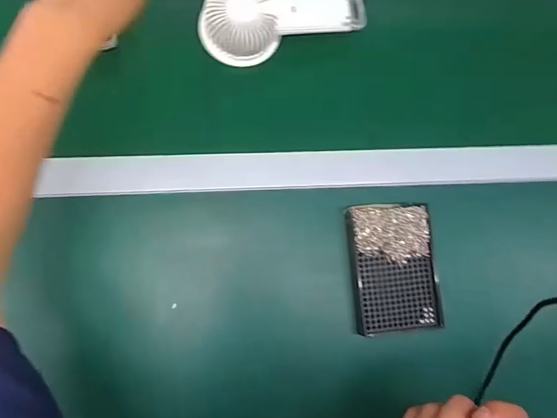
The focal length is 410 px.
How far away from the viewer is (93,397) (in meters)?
0.489

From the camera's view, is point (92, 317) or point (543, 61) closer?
point (92, 317)

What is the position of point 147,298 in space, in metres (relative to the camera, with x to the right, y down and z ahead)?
(-0.174, 0.118, 0.542)

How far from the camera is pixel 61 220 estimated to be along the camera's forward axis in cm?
49.2

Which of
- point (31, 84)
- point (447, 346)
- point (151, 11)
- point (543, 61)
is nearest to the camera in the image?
point (31, 84)

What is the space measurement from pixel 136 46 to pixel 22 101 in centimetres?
23.3

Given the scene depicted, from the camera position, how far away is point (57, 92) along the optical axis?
31.7cm

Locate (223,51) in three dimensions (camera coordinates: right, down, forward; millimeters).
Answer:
(-61, -175, 463)

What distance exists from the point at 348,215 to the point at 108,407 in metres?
0.369

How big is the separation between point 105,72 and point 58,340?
32.6 centimetres

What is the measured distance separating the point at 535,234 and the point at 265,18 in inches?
17.75

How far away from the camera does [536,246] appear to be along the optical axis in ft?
1.876

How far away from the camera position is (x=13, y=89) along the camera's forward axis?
297 millimetres

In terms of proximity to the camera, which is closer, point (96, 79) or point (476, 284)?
point (96, 79)

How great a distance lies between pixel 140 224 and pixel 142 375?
19.3cm

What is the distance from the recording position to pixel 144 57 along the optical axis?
506mm

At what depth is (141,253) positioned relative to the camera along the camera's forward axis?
1.768ft

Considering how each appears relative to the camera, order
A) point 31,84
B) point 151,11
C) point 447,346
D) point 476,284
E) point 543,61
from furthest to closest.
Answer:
1. point 543,61
2. point 447,346
3. point 476,284
4. point 151,11
5. point 31,84

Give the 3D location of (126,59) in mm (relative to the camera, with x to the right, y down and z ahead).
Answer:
(-184, -181, 500)

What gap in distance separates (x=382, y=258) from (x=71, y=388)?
39.3 cm

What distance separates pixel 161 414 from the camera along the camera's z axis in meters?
0.516

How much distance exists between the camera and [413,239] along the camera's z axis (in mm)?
453

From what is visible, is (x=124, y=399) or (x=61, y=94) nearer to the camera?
(x=61, y=94)
